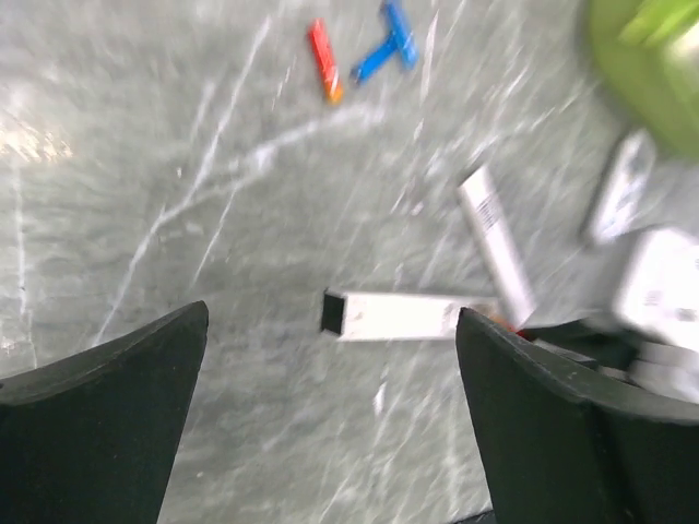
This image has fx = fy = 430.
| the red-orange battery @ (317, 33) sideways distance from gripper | 0.014 metres left |
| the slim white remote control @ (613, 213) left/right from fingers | 0.276 metres right |
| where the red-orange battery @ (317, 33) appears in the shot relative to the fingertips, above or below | above |
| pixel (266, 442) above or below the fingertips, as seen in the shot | below |
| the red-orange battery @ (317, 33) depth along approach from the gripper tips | 0.177 metres |
